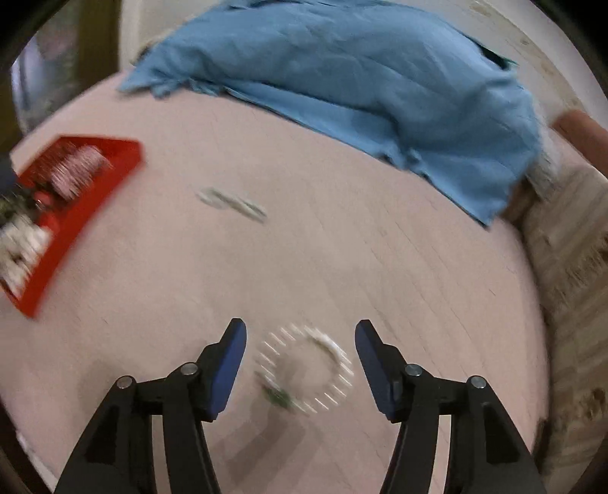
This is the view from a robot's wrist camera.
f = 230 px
Relative to the camera, the spot at column 346, row 296 sits at a depth of 20.5cm.
The camera sees the spot at column 202, row 357 at a depth of 8.2cm.
In camera coordinates, the spot at column 313, row 114 has a depth of 37.4cm.
